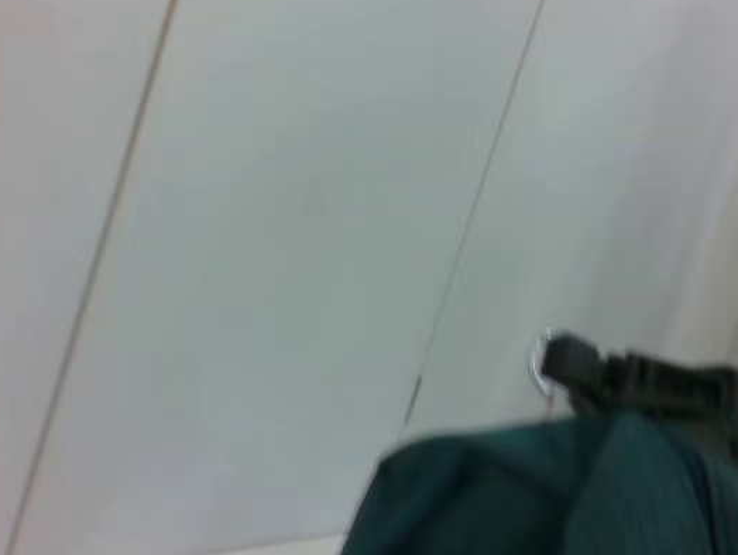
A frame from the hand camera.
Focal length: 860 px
Depth-wise, of the point at (182, 109) and the point at (683, 239), the nearer is the point at (182, 109).
How much farther the point at (244, 335) is than the point at (120, 13) from the camera: 5.4 inches.
The depth of the point at (79, 119) is 16.5 inches.
The estimated distance from the point at (244, 335) to the point at (182, 109) is 6.3 inches.
The range from the camera to the point at (168, 225) is 19.0 inches.
The point at (267, 526) lies at roughly 25.2 inches from the camera.
